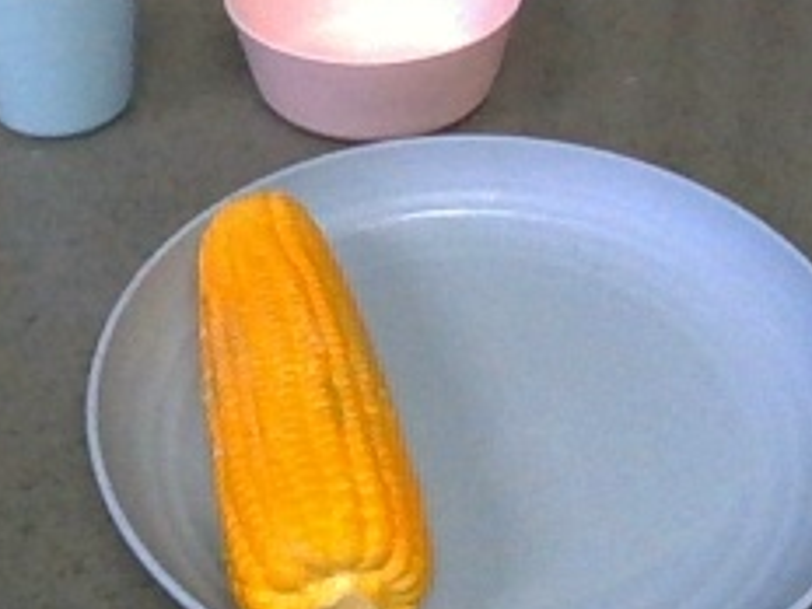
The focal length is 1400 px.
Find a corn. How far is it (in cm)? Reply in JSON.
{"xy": [327, 533], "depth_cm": 33.1}
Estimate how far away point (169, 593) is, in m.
0.332
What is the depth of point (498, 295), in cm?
45.9
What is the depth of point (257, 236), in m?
0.426
